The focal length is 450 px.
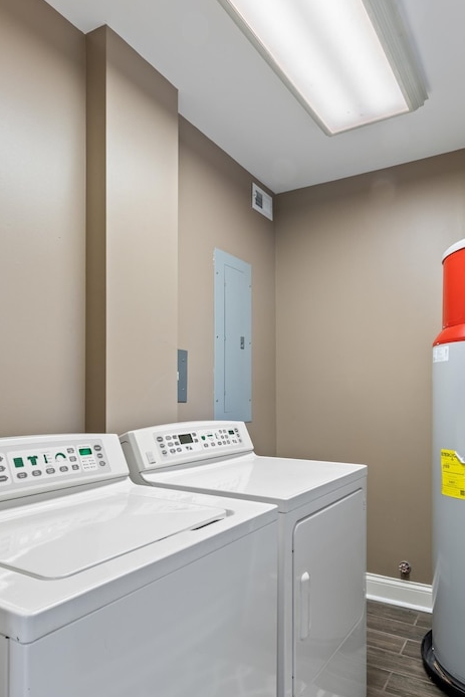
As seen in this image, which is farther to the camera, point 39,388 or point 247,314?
point 247,314

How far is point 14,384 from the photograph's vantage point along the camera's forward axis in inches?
60.3

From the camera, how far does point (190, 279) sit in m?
2.33

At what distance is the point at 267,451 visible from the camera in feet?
9.53

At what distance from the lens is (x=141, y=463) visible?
4.99 ft

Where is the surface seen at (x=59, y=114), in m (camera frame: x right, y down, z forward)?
(-0.61, -0.82, 1.78)

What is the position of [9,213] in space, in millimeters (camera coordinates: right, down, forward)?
(-712, -424, 1575)

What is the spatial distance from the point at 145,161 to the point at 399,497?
2150 mm

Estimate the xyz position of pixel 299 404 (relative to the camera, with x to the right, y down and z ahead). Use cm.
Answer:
(45, 38, 294)

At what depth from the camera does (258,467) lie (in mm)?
1718

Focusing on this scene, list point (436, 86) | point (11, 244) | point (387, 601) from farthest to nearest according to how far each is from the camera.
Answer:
point (387, 601)
point (436, 86)
point (11, 244)

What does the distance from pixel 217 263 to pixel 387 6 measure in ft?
4.22

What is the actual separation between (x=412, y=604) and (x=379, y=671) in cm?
66

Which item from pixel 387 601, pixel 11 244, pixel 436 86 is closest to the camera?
pixel 11 244

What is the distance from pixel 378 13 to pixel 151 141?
944mm

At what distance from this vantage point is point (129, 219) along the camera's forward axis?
1.87 meters

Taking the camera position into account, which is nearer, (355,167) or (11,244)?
(11,244)

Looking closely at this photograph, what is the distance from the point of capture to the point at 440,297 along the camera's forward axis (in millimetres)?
2493

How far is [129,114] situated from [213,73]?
43 centimetres

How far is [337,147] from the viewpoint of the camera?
2558mm

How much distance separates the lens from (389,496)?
2.53 m

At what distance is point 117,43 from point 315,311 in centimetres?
170

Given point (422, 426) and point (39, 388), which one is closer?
point (39, 388)
